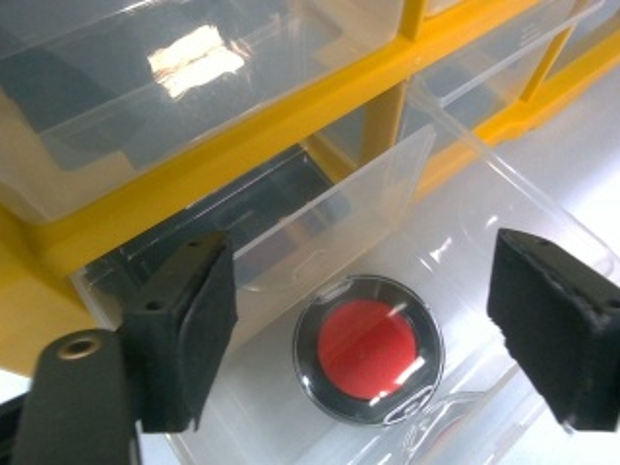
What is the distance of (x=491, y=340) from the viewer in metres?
0.204

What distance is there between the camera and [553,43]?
213 millimetres

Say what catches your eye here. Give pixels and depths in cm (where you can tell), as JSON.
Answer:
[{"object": "round black-rimmed tin", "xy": [369, 349], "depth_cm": 17.3}, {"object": "pulled-out clear drawer", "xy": [493, 223]}]

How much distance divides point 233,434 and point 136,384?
132mm

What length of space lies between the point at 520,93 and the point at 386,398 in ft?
0.628

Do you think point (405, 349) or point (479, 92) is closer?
point (405, 349)

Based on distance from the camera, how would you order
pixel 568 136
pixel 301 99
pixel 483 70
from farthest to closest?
pixel 568 136, pixel 483 70, pixel 301 99

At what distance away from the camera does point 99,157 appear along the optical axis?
96mm

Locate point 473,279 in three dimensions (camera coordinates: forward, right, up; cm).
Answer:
(21.9, 8.6, -2.5)

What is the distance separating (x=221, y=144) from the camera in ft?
0.360

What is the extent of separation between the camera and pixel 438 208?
9.37 inches

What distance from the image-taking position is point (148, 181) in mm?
104

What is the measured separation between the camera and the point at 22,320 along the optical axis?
0.313 ft

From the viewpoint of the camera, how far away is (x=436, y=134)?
145 millimetres

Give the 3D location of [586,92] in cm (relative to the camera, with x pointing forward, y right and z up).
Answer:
(28.5, 19.2, 9.8)

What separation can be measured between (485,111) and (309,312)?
0.500 feet

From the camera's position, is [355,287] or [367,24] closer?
[367,24]

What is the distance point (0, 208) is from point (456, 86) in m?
0.143
